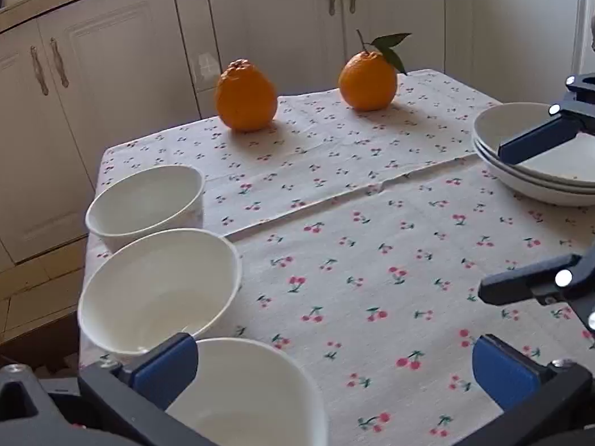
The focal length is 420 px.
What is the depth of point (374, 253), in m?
0.337
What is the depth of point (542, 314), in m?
0.270
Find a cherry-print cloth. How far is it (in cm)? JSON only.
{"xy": [367, 228], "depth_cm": 36.5}
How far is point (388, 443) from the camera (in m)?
0.212
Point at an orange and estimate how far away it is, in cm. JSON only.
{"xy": [244, 95], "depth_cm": 49.7}
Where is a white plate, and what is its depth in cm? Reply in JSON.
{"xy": [588, 162], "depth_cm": 40.9}
